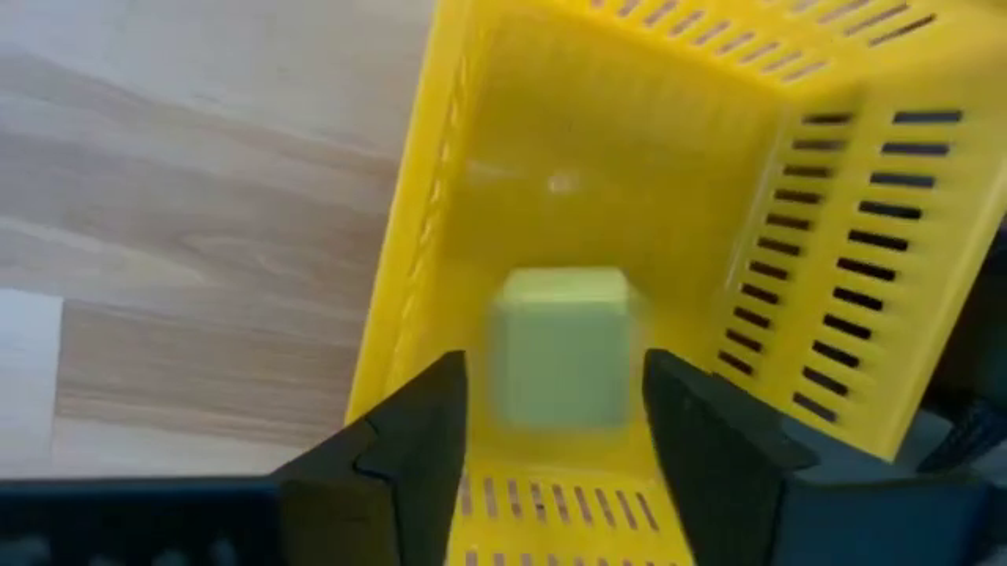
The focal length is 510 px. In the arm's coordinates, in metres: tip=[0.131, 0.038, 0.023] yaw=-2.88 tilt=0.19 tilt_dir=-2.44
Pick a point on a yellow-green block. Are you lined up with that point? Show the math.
Yellow-green block: pixel (562, 346)
Where the gripper would land: (562, 369)
Offset right in the picture ≈ 0.000 m
Offset up in the picture ≈ 0.005 m
Picture right, in the arm's axes = (cos(yaw), sin(yaw)) = (cos(-2.88), sin(-2.88)) = (-0.966, -0.259)
Picture up, in the arm's axes = (-sin(yaw), cos(yaw)) = (0.259, -0.966)
Move = offset right · picture right + offset up · picture up = 0.000 · (-0.966, -0.259) + 0.005 · (0.259, -0.966) = (0.001, -0.005) m
Goal = tip + move = (0.131, 0.038) + (0.001, -0.005) = (0.132, 0.033) m
Distance to move = √(0.001² + (-0.005)²) = 0.005 m
Lined up (within 0.02 m)? 0.005 < 0.02, so yes
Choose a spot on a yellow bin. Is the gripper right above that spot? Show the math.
Yellow bin: pixel (818, 173)
Where the gripper would land: (562, 369)
Offset right in the picture ≈ 0.077 m
Offset up in the picture ≈ 0.039 m
Picture right, in the arm's axes = (cos(yaw), sin(yaw)) = (cos(-2.88), sin(-2.88)) = (-0.966, -0.259)
Picture up, in the arm's axes = (-sin(yaw), cos(yaw)) = (0.259, -0.966)
Move = offset right · picture right + offset up · picture up = 0.077 · (-0.966, -0.259) + 0.039 · (0.259, -0.966) = (-0.064, -0.058) m
Goal = tip + move = (0.131, 0.038) + (-0.064, -0.058) = (0.067, -0.020) m
Distance to move = √((-0.064)² + (-0.058)²) = 0.086 m
Lined up (within 0.02 m)? 0.086 ≥ 0.02, so no
